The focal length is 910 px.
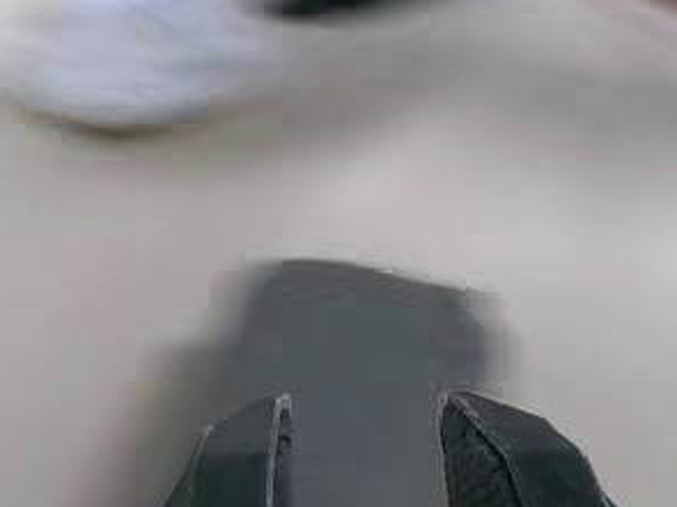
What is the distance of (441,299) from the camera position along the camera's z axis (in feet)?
0.716

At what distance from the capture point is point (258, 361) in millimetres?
196

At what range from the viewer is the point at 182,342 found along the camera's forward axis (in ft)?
0.655

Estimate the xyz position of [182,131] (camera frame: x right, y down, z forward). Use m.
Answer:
(-0.045, -0.035, 0.267)

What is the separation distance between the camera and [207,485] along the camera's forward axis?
7.3 cm

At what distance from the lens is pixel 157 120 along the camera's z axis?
26.7 cm

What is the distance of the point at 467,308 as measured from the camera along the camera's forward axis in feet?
0.711

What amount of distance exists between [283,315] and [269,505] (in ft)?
0.454

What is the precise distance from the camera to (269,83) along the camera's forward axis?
28.8cm

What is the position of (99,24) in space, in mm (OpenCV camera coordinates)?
(-74, -71, 287)

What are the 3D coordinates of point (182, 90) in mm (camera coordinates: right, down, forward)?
(-46, -47, 270)

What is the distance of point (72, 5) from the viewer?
31.2cm

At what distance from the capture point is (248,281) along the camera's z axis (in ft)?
0.716

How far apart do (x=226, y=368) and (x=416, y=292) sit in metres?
0.052
